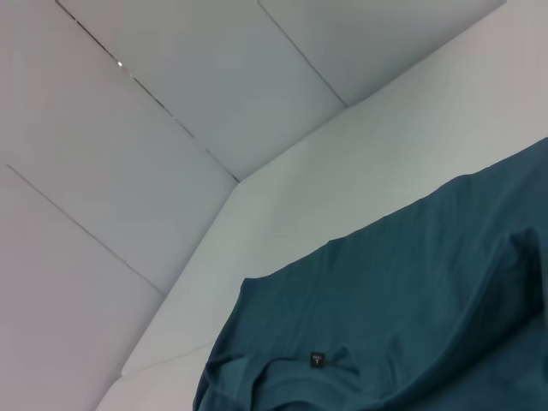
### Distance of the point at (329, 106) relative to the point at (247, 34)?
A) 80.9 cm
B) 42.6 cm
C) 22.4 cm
C

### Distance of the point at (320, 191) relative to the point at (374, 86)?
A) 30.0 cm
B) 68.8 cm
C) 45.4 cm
A

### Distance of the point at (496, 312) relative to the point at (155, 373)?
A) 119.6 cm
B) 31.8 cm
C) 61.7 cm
C

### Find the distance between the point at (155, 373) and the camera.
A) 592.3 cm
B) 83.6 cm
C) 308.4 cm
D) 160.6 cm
B

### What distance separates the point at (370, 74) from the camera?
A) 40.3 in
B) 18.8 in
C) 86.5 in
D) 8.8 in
A

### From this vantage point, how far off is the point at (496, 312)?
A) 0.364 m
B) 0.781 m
A

